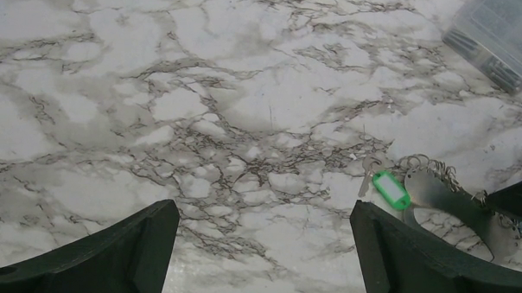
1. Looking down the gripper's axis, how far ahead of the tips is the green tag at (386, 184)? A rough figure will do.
Approx. 14 cm.
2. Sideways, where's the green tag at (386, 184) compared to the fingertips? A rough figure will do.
12 cm right.
